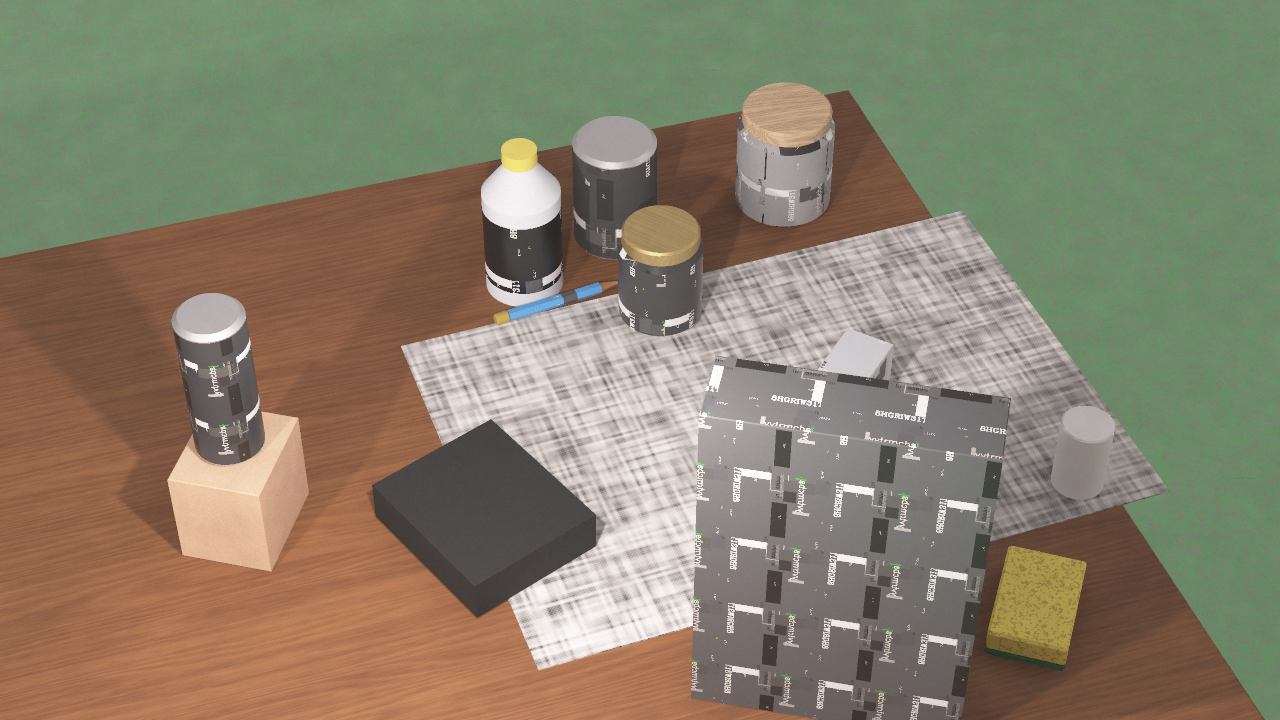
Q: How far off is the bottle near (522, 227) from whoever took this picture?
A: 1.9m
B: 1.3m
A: A
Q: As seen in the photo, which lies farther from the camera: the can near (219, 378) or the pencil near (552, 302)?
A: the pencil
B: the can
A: A
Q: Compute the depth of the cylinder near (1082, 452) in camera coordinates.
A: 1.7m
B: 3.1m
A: A
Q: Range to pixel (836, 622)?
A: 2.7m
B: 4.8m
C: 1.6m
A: C
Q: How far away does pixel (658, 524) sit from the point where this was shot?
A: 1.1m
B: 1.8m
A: B
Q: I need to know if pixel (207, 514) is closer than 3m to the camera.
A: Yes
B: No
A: A
